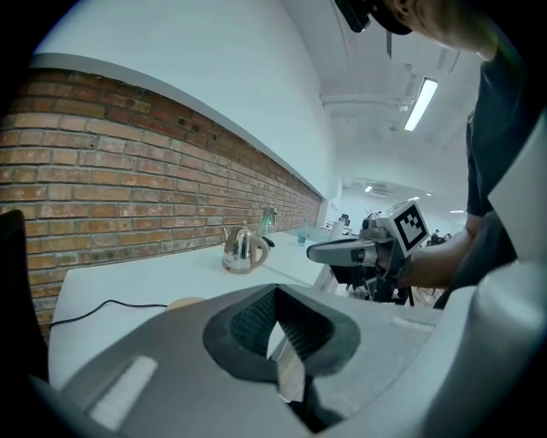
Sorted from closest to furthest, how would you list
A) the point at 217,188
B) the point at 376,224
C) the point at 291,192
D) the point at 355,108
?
1. the point at 376,224
2. the point at 217,188
3. the point at 291,192
4. the point at 355,108

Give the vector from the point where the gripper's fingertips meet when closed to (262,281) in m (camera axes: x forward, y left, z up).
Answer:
(0.397, 0.069, -0.214)

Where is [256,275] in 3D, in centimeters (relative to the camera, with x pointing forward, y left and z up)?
(54.5, 9.1, -25.9)

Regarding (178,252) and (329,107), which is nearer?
(178,252)

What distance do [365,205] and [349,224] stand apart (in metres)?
1.27

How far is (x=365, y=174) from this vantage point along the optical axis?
9.683 ft

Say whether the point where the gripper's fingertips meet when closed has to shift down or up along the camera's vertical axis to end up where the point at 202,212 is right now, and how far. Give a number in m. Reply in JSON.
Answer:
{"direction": "up", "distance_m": 0.084}

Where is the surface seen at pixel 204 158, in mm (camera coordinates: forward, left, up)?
(598, 385, 316)

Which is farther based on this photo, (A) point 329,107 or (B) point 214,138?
(A) point 329,107

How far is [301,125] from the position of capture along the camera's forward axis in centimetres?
118.0

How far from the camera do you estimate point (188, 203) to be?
576mm

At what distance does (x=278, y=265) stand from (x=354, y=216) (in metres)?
6.08

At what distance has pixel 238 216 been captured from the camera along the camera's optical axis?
35.81 inches

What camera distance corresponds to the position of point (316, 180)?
2.02 m

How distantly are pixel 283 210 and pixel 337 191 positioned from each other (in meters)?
2.42

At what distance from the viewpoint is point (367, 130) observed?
2513 millimetres

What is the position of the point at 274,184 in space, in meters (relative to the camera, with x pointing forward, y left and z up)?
(1.244, 0.024, 0.333)

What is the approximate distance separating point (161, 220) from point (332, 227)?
1684 millimetres

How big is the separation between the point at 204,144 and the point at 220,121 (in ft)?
0.48

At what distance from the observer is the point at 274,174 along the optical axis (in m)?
1.21

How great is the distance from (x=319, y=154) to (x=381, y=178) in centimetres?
221.5

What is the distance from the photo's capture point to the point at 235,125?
1.861 ft

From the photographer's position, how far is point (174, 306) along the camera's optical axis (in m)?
0.26

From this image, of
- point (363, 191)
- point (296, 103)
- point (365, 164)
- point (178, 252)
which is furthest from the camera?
point (363, 191)

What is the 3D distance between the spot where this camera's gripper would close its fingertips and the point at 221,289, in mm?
419

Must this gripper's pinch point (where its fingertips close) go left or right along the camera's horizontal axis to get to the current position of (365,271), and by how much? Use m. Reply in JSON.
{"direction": "right", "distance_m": 0.144}

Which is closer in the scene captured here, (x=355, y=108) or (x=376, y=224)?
(x=376, y=224)
